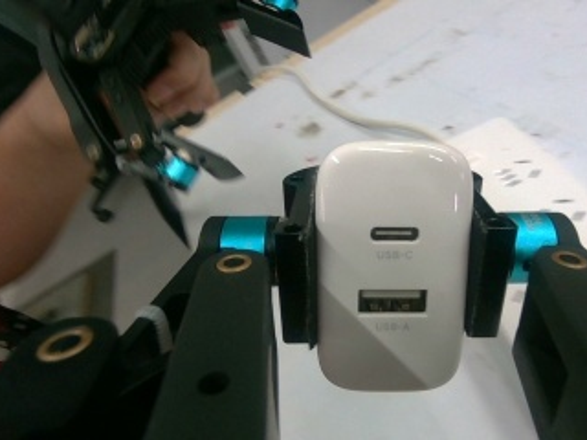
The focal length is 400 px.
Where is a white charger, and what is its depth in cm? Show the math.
Pixel: (393, 191)
Edges: (394, 143), (394, 389)
Size in the image = 389 - 143 = 246 px
True size ≈ 5.8 cm
Distance from the camera = focal length * true size / size in the image = 400 * 5.8 / 246 = 9.4 cm
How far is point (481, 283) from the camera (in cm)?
8.9
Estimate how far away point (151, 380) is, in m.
0.062
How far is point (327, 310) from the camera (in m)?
0.093
